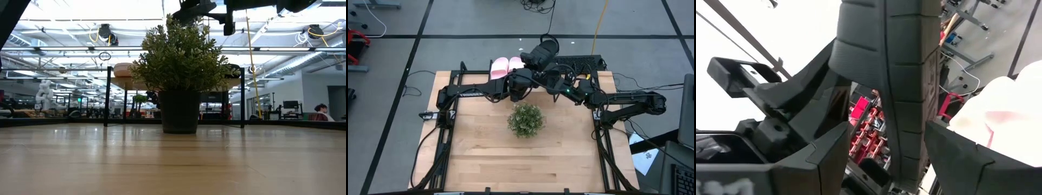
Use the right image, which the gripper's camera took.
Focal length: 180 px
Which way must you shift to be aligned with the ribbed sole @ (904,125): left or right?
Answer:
To reach the ribbed sole @ (904,125), the hand has to go right.
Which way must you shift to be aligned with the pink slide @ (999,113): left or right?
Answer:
To reach the pink slide @ (999,113), the hand has to go right.
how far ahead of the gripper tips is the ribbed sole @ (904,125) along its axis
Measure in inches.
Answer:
To be level with the ribbed sole @ (904,125), the gripper must still advance 0.5 in.
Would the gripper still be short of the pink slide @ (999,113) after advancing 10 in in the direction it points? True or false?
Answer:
False.
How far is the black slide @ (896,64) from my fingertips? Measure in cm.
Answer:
From the end effector fingertips to the black slide @ (896,64) it is 3.9 cm.
